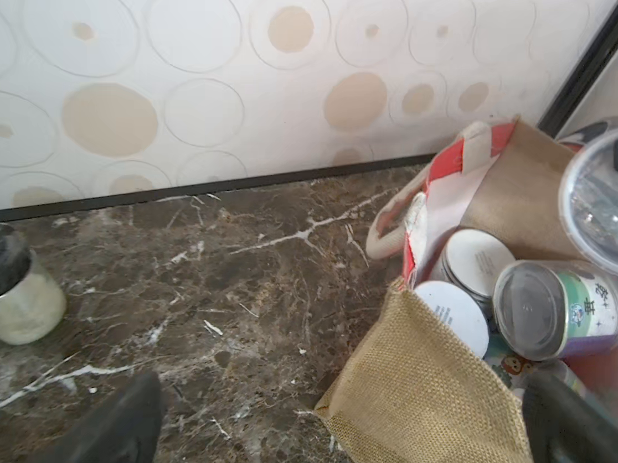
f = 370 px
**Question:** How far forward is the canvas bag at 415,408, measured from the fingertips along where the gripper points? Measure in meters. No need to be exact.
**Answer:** 0.10 m

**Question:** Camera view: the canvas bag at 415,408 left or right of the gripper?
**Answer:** right

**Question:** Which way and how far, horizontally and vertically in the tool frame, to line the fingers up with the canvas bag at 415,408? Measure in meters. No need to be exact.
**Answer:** right: 0.05 m / down: 0.15 m

